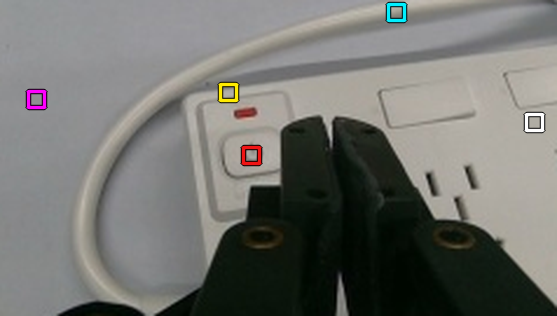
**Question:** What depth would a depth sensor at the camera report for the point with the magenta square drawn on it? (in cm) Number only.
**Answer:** 18.5

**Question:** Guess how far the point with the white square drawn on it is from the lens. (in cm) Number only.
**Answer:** 16.0

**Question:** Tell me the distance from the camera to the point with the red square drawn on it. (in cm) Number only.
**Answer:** 15.0

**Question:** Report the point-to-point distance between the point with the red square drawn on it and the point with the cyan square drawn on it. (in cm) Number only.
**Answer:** 7.4

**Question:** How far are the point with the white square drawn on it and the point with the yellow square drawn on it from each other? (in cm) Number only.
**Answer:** 9.8

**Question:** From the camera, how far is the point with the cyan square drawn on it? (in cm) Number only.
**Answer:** 17.4

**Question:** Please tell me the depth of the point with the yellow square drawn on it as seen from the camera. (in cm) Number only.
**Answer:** 16.0

